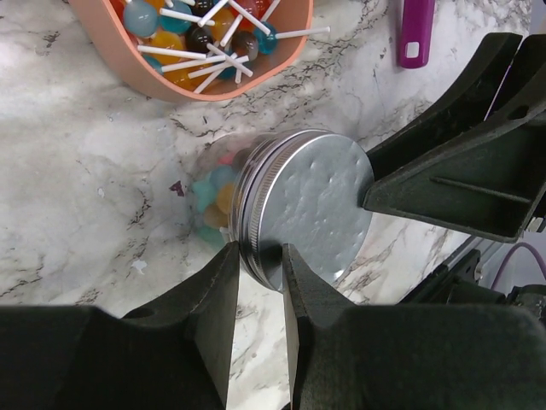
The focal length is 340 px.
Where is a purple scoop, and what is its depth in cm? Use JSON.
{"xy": [421, 29], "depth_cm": 27.0}
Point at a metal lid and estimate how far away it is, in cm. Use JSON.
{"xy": [304, 183], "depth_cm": 14.7}
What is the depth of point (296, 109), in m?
0.23
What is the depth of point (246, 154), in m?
0.16
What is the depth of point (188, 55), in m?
0.15
